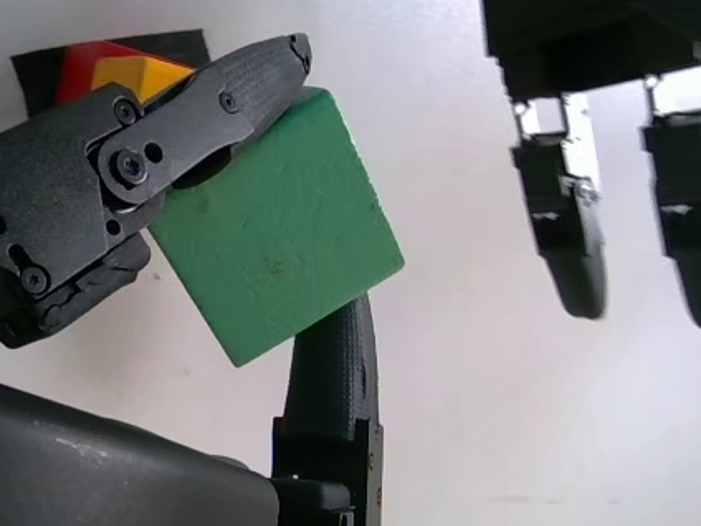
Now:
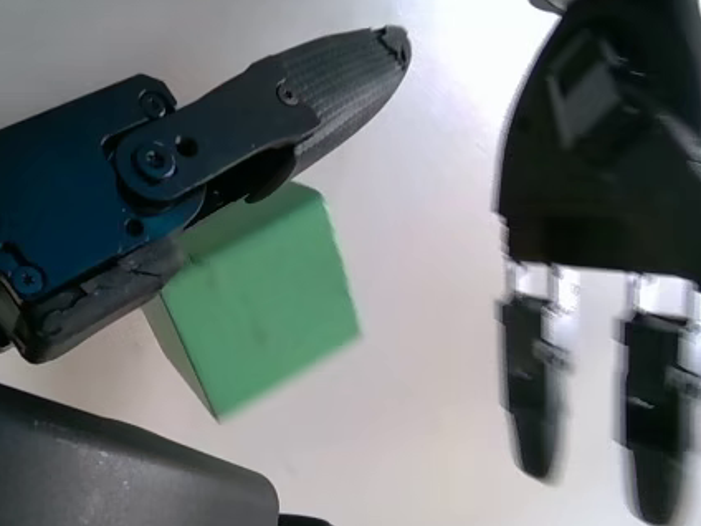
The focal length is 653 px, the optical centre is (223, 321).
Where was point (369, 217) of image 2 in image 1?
[359, 84]
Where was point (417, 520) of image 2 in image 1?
[477, 380]
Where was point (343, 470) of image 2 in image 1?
[392, 348]
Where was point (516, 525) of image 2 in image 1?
[577, 363]
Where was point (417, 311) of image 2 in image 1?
[430, 171]
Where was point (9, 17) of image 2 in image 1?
out of view
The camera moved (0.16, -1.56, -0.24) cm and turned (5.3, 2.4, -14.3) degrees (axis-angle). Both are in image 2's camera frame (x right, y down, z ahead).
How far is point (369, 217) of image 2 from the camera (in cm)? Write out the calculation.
Match in image 1: (359, 84)
Lens distortion: small
Corrected for the turn = (359, 84) rotated by (-5.3, -2.4, 14.3) degrees = (373, 187)
Parallax in y = 187 - 217 = -30 px
Pixels from centre = 187 - 321 = -134 px
Depth = (focal length × move down - pixels from centre × move ahead) / parallax = (653 × (-1.56) - (-134) × (-0.24)) / (-30) = (-1018.68 - 32.16) / (-30) = -1050.84 / (-30) = 35.0 cm
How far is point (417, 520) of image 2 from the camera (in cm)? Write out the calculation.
Match in image 1: (477, 380)
Lens distortion: small
Corrected for the turn = (477, 380) rotated by (-5.3, -2.4, 14.3) degrees = (420, 498)
Parallax in y = 498 - 520 = -22 px
Pixels from centre = 498 - 321 = 177 px
Depth = (focal length × move down - pixels from centre × move ahead) / parallax = (653 × (-1.56) - 177 × (-0.24)) / (-22) = (-1018.68 - (-42.48)) / (-22) = -976.2 / (-22) = 44.4 cm
